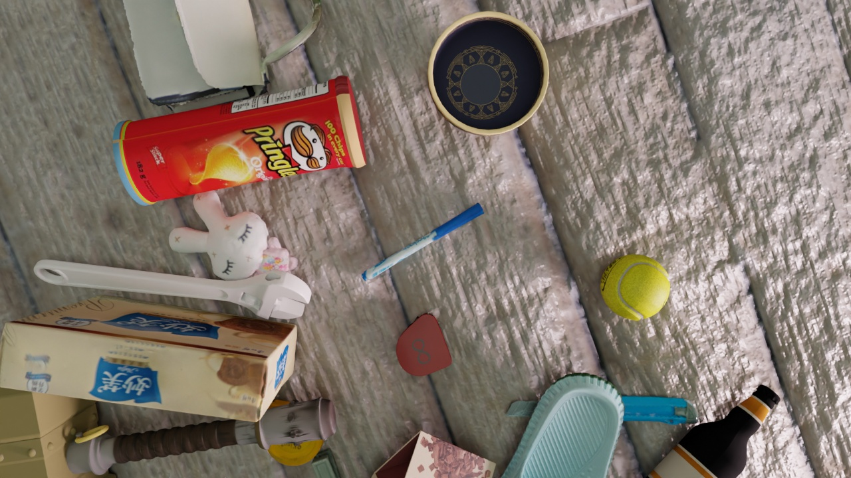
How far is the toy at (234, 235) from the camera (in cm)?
60.4
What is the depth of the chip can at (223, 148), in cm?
57.5
